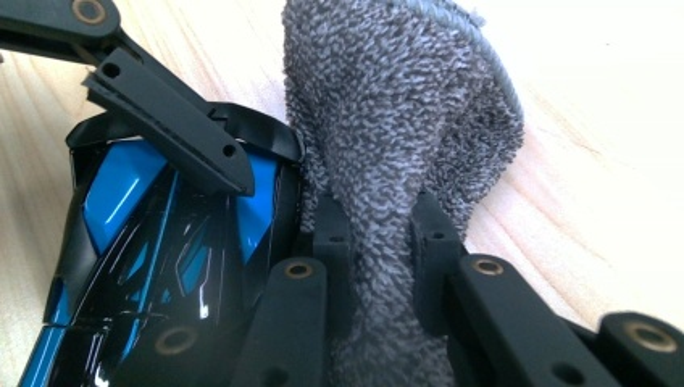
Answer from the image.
Range to the grey terry cloth at pixel [404, 145] in millimetres? Answer: Depth: 71 millimetres.
Of the two, the spot at [118, 236] and the spot at [336, 41], which one is farther back? Answer: The spot at [118, 236], I'd say.
For the log: distance between the spot at [336, 41] and the grey terry cloth at pixel [404, 145] in millimetres? Answer: About 26 millimetres.
If I'm looking through this camera, how far away is the spot at [39, 139] in millimetres? Answer: The spot at [39, 139] sits about 136 millimetres away.
I need the actual distance from the spot at [39, 139] to the spot at [557, 115], not the on-screen one. Give it in millimetres. Answer: Best guess: 207 millimetres.
If I'm looking through this camera, how far away is the spot at [123, 210] in millimetres? Answer: It's 97 millimetres away.
